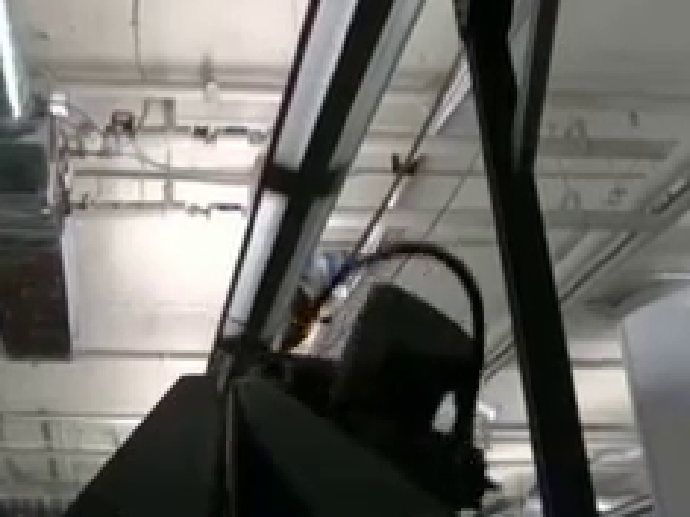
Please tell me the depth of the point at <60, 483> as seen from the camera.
Approx. 529 cm
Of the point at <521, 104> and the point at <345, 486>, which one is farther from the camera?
The point at <521, 104>
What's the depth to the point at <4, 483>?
Approx. 515 cm
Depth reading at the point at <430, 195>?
Approx. 350 cm
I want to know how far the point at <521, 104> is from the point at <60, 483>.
Approx. 489 cm
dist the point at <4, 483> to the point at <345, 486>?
Approx. 557 cm
